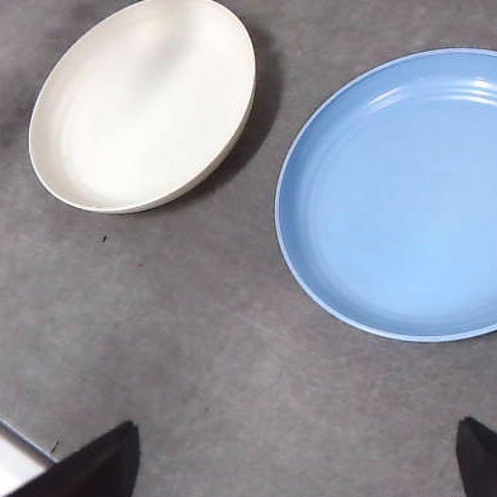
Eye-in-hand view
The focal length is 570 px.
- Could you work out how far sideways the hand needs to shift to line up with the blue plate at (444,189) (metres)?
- 0.094 m right.
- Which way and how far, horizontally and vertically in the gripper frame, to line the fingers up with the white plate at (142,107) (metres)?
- 0.129 m left, 0.050 m up.
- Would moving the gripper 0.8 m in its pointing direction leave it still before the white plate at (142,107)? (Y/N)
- N.
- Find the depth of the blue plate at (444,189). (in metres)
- ~0.369 m.
